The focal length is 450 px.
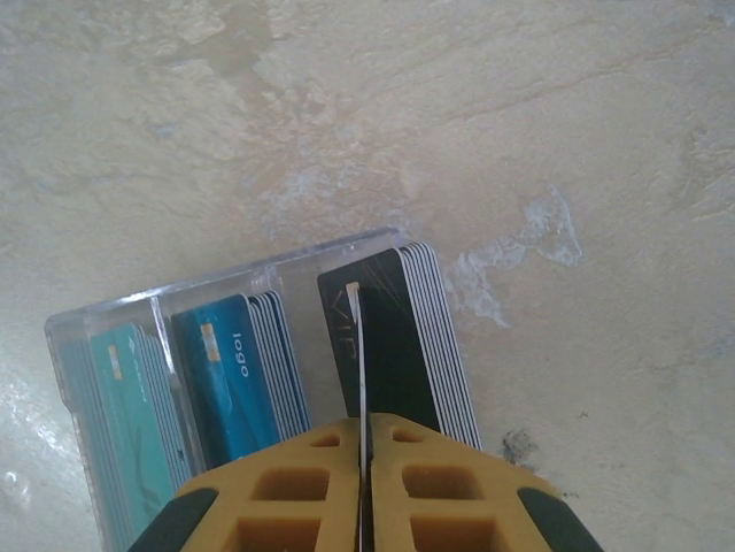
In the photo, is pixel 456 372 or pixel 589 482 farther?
pixel 589 482

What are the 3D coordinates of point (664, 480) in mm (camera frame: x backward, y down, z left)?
(-174, 80, -116)

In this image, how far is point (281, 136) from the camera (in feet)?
0.571

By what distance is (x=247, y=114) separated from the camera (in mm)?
174

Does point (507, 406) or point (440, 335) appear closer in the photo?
point (440, 335)

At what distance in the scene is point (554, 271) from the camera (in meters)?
0.176

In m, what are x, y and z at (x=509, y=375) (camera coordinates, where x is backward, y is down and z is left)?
(-0.174, 0.039, -0.056)

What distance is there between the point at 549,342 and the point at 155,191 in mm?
162

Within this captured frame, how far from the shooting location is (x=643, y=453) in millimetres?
174

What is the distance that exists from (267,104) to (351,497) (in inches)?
5.99

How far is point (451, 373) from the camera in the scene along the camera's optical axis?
3.73 inches

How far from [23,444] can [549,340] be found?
202mm

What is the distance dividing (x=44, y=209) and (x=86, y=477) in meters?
0.101

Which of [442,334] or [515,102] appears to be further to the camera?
[515,102]

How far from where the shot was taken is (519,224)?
17.6 centimetres

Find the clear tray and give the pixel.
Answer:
[231,275]

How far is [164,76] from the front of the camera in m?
0.173

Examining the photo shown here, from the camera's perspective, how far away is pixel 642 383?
0.575 ft
